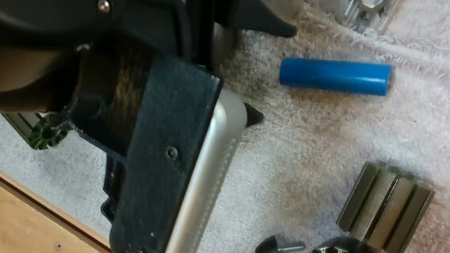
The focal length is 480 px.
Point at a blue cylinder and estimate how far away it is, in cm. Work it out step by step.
Position in the image: (340, 76)
Endpoints: (279, 70), (389, 80)
Size in pixels = sqrt((389 - 279)**2 + (80 - 70)**2) = 110 px
True size ~ 6.5 cm
Distance from the camera = focal length * true size / size in pixels = 480 * 6.5 / 110 = 28.4 cm
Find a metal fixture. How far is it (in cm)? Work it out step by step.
Position in the image: (385, 207)
Endpoints: (366, 243), (401, 176)
Size in pixels = sqrt((401 - 366)**2 + (243 - 176)**2) = 76 px
True size ~ 4.0 cm
Distance from the camera = focal length * true size / size in pixels = 480 * 4.0 / 76 = 25.3 cm
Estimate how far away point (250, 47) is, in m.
0.328
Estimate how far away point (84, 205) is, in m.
0.393
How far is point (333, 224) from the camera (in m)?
0.307
